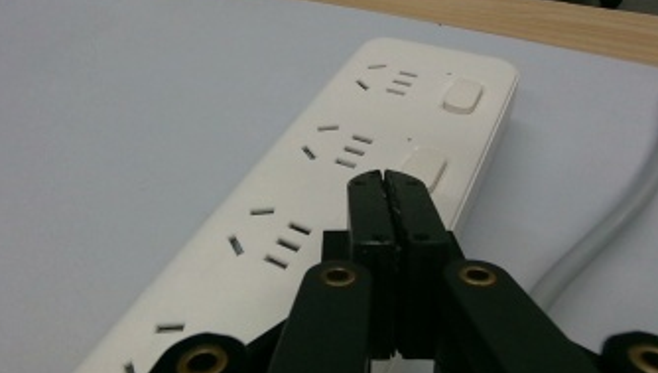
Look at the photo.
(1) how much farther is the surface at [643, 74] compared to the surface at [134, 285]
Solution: ~4.3 cm.
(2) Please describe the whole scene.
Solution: A white power strip with several sets of slots and raised switches lies on a pale grey-blue surface. A black gripper with closed jaws reaches in from the bottom of the view. A grey cable curves along the right side, and a wood-coloured strip shows along the top right.
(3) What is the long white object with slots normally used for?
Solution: Powering several electrical devices
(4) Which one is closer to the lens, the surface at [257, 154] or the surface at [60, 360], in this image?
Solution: The surface at [60, 360].
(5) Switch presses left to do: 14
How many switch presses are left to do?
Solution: There are 14 switch presses left to do.
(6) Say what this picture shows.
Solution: The picture shows a closed black gripper in front of a white power strip on a pale surface.
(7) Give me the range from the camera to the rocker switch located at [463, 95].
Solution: ~15.6 cm.
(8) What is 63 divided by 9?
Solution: 63 divided by 9 is 7.
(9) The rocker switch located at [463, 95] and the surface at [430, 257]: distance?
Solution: ~9.9 cm.
